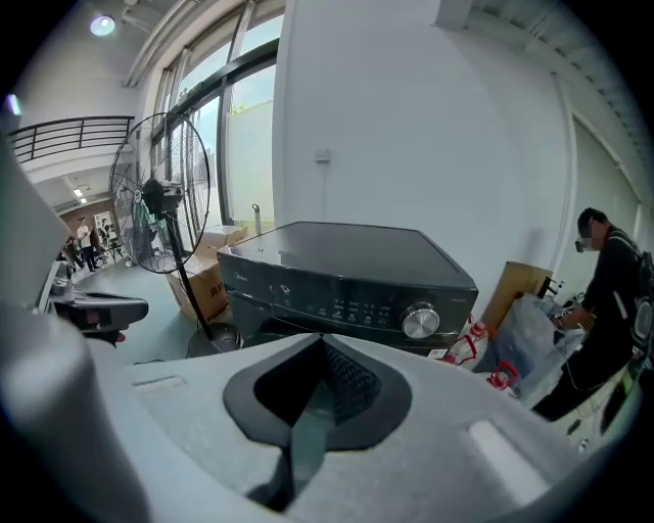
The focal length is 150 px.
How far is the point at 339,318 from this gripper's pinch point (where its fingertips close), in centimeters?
17.7

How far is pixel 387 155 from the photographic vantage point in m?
0.734

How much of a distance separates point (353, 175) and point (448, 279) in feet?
2.656

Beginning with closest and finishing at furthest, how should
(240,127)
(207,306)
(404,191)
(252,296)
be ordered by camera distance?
(252,296), (404,191), (207,306), (240,127)

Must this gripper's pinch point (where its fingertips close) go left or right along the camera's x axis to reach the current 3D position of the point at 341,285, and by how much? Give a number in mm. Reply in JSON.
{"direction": "right", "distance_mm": 34}

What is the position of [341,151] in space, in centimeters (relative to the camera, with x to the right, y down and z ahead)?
(9.8, -63.2, 80.0)

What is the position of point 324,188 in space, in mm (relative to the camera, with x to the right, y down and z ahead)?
(-4, -440, 913)

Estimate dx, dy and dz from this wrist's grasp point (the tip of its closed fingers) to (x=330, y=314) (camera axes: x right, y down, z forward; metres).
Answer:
(0.017, 0.049, 0.168)

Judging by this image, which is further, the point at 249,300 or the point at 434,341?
the point at 249,300

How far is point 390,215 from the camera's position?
33.61 inches

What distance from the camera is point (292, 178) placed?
94.6cm

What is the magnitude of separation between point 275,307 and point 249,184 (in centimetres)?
152.8

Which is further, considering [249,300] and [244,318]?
[244,318]

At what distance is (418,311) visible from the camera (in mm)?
211

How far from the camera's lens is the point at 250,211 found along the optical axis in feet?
4.959

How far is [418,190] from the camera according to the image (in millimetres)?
753

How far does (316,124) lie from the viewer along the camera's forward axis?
76.9cm

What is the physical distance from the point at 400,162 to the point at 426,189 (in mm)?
211

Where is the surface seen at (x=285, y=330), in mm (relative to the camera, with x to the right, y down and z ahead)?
(-92, 168, 336)

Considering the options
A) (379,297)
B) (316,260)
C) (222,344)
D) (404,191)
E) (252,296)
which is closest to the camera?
(379,297)

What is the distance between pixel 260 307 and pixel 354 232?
0.390 m

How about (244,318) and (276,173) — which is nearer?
(244,318)

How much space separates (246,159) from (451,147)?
169.4 centimetres

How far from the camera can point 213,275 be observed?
42.23 inches

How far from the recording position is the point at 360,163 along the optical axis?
79.8 centimetres

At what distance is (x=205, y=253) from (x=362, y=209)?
54.49 inches

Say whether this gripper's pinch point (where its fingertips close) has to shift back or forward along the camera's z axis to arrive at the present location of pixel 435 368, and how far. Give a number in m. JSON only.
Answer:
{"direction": "back", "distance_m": 0.053}
